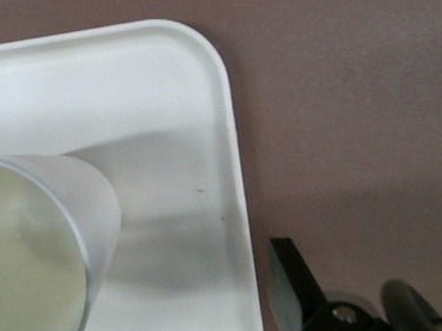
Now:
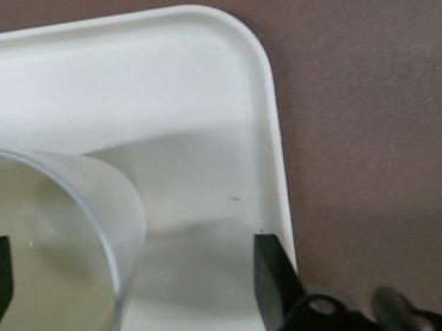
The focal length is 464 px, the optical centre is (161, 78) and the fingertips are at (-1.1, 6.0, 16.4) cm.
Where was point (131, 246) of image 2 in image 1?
[105, 239]
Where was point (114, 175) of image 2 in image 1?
[90, 173]
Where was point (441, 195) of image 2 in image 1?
[378, 183]
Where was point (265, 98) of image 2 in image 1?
[224, 103]
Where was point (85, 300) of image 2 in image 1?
[65, 284]
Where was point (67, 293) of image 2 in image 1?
[50, 278]
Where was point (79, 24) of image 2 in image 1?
[56, 37]
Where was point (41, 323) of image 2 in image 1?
[28, 304]
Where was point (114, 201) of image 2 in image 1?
[89, 199]
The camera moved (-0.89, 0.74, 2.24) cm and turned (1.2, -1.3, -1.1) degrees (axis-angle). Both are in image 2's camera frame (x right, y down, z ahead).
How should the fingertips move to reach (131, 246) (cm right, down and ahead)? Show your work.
Same point in image 1: (105, 239)
Lens distortion: small
Corrected for the turn = (105, 239) rotated by (-1.2, 1.3, 1.1) degrees = (112, 249)
Disparity in x = 112 - 131 = -19 px
Pixels from centre = 112 - 161 = -49 px
Depth = (focal length × move right - pixels from centre × move ahead) / disparity = (464 × (-0.89) - (-49) × 2.24) / (-19) = (-412.96 - (-109.76)) / (-19) = -303.2 / (-19) = 16.0 cm
Right of the camera = (x - centre x) × depth / focal length = (131 - 161) × 16.0 / 464 = -1.0 cm
Down from the camera = (y - centre y) × depth / focal length = (246 - 78) × 16.0 / 464 = 5.8 cm
From the fingertips = (right, down, depth) - fingertips = (-1.0, 5.8, 16.0) - (-1.1, 6.0, 16.4) = (0.1, -0.2, -0.4) cm
Between the fingers? yes
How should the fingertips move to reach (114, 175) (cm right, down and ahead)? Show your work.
Same point in image 1: (90, 173)
Lens distortion: small
Corrected for the turn = (90, 173) rotated by (-1.2, 1.3, 1.1) degrees = (99, 182)
Disparity in x = 99 - 114 = -15 px
Pixels from centre = 99 - 161 = -62 px
Depth = (focal length × move right - pixels from centre × move ahead) / disparity = (464 × (-0.89) - (-62) × 2.24) / (-15) = (-412.96 - (-138.88)) / (-15) = -274.08 / (-15) = 18.3 cm
Right of the camera = (x - centre x) × depth / focal length = (114 - 161) × 18.3 / 464 = -1.9 cm
Down from the camera = (y - centre y) × depth / focal length = (175 - 78) × 18.3 / 464 = 3.8 cm
From the fingertips = (right, down, depth) - fingertips = (-1.9, 3.8, 18.3) - (-1.1, 6.0, 16.4) = (-0.8, -2.2, 1.9) cm
Between the fingers? no
